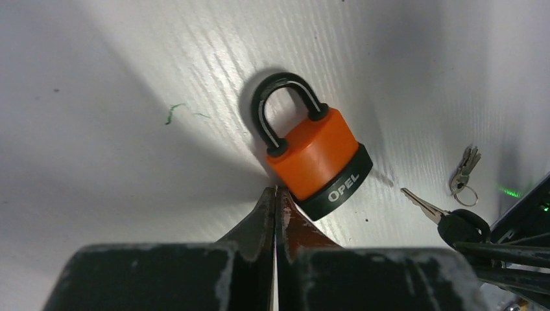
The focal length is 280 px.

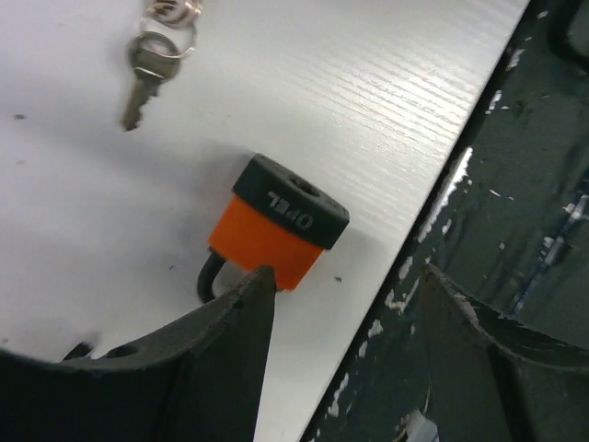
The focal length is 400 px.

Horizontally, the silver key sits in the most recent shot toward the left.
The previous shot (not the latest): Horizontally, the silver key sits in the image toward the right.
